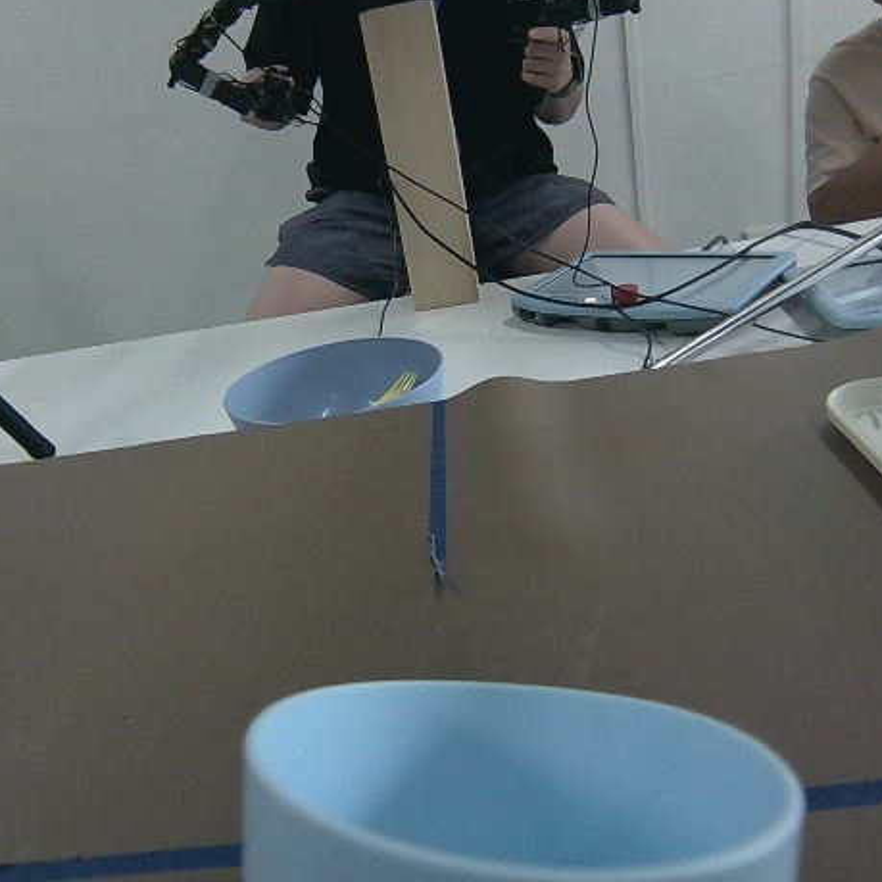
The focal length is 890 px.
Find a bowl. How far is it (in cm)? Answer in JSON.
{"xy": [344, 377], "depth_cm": 85.9}
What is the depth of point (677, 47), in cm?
231.2
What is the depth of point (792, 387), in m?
0.596
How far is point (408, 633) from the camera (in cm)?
42.6
